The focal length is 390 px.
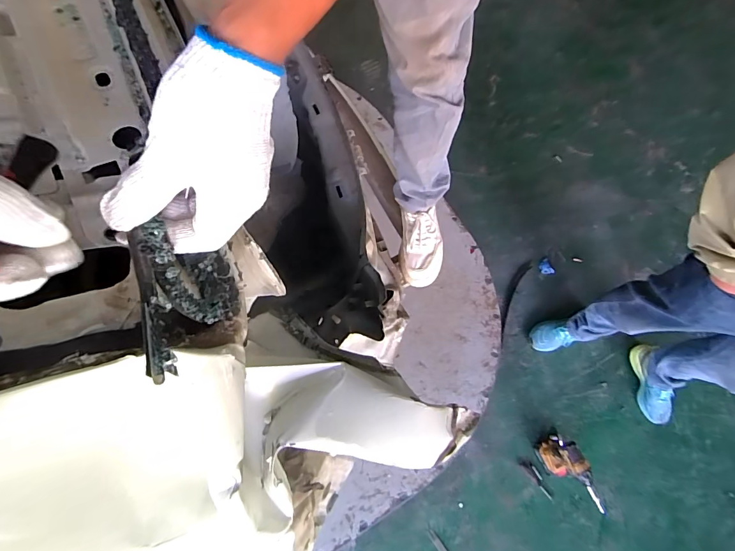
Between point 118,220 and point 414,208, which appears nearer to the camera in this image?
point 118,220

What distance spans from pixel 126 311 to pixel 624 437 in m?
1.728

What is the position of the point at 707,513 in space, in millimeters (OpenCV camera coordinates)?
(1192, 834, 1372)

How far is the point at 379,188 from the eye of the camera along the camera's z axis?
3.513 ft

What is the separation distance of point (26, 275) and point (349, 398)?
0.242 metres

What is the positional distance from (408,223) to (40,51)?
26.70 inches

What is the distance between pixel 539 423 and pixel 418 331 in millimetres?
588

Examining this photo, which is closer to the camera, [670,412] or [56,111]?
[56,111]

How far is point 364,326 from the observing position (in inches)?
21.59

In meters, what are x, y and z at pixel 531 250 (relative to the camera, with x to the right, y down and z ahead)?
(0.689, -0.103, 1.646)

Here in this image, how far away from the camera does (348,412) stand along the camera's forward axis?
0.341 metres

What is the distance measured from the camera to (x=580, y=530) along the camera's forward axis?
4.343ft

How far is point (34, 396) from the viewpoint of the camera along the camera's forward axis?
216mm

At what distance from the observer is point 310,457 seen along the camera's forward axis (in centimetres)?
50.9

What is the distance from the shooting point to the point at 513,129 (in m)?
1.985

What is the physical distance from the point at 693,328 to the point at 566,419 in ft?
2.446

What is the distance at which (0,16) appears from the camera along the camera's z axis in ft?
1.280

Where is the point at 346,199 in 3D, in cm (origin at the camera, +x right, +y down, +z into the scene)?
(-4.3, -15.7, 80.6)

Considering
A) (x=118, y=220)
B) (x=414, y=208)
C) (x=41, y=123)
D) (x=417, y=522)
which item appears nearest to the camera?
(x=118, y=220)

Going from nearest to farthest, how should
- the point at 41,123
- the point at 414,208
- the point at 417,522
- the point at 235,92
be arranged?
the point at 235,92 < the point at 41,123 < the point at 414,208 < the point at 417,522

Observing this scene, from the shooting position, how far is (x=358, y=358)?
0.404 meters

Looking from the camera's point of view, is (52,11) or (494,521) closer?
(52,11)

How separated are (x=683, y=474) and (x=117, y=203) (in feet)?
6.092
